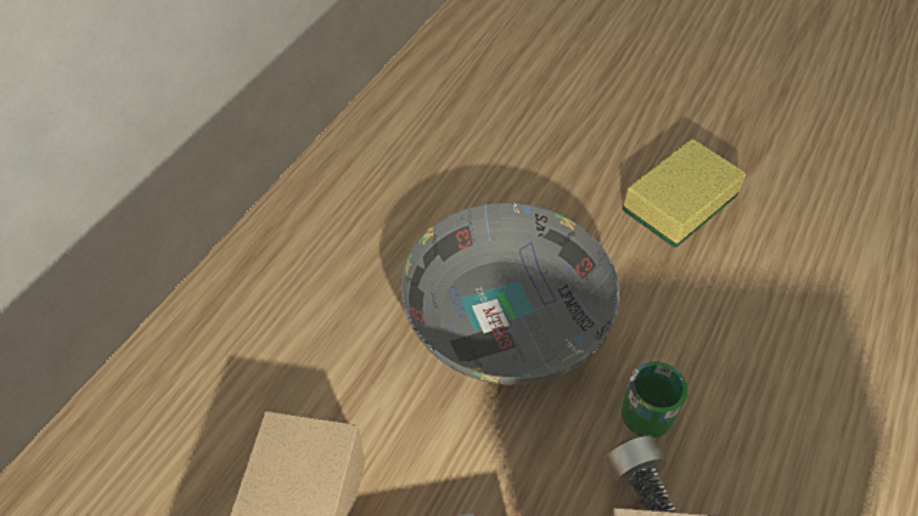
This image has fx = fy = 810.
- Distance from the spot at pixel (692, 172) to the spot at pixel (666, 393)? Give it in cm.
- 22cm
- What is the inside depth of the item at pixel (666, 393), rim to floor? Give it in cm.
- 4cm
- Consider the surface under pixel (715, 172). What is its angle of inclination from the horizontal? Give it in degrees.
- 0 degrees
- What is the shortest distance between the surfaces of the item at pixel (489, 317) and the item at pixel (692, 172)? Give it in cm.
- 8cm
